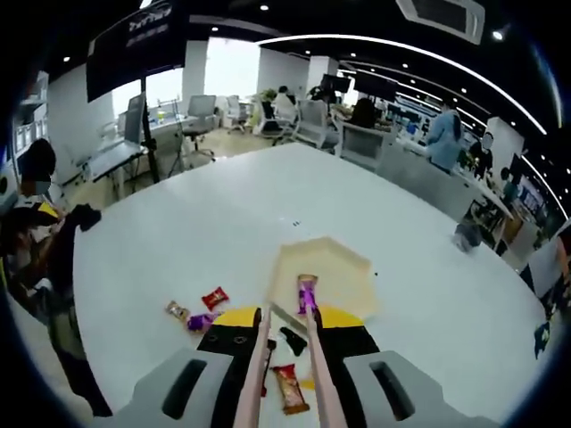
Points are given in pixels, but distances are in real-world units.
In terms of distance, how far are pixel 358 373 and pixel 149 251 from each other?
452 millimetres

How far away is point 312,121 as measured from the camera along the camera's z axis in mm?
2002

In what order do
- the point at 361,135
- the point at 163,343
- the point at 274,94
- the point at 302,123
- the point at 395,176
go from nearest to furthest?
the point at 163,343
the point at 395,176
the point at 361,135
the point at 302,123
the point at 274,94

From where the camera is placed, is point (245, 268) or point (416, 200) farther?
point (416, 200)

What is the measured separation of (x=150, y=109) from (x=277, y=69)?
457.5 centimetres

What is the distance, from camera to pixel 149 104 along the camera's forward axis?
2.777m

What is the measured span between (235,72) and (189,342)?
223.38 inches

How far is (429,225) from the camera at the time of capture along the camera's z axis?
56.7cm

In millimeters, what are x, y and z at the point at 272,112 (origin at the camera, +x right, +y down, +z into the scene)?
(-220, -1434, 2212)

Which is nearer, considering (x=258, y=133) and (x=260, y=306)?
(x=260, y=306)

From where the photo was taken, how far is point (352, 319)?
85 mm

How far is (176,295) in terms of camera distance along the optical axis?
0.280 meters

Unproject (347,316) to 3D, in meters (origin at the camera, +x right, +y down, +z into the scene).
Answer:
(0.032, 0.052, 0.090)

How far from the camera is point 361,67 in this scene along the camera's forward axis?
15.131 ft

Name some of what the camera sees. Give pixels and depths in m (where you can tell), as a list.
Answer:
- round white table (223,205): 0.502 m
- purple wrapped candy (307,292): 0.306 m
- beige container (343,267): 0.376 m
- red bar (290,387)

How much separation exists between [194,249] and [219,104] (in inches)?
199.22

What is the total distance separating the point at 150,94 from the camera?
8.662 feet

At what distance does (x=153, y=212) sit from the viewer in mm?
441
